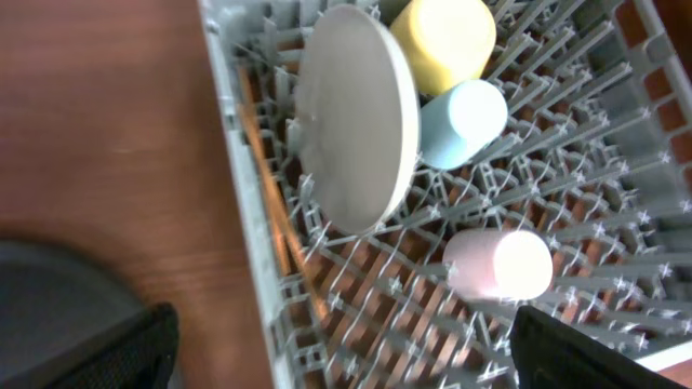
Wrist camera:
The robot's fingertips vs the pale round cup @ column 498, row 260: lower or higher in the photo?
lower
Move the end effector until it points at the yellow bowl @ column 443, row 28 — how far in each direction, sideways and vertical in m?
0.10 to the right, 0.08 up
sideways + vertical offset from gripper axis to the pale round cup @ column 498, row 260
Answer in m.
0.13 to the right, 0.11 down
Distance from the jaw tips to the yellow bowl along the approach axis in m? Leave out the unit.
0.33
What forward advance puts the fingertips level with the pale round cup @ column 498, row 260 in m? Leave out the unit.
0.18
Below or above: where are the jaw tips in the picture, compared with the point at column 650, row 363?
above
